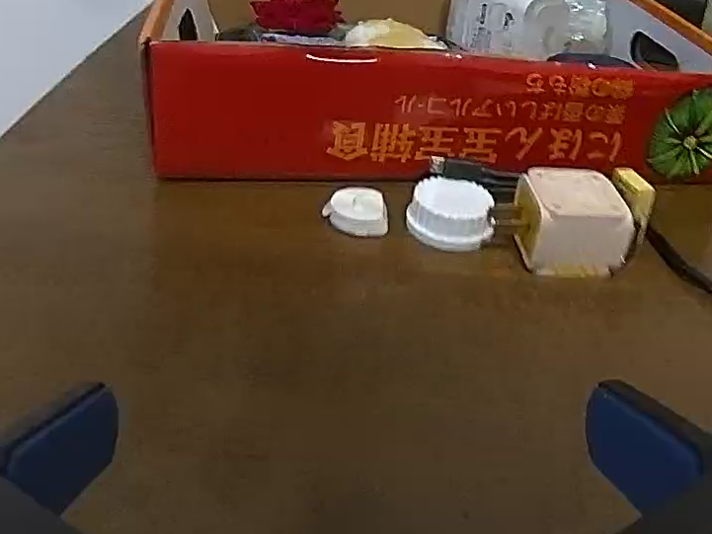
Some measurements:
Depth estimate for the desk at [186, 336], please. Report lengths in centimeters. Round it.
Approximately 27cm
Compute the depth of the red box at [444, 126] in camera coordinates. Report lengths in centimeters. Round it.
Approximately 36cm
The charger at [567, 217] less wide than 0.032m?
Nope
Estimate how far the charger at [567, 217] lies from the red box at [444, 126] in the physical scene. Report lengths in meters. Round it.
Approximately 0.09m
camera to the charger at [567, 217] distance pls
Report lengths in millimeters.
Approximately 297mm
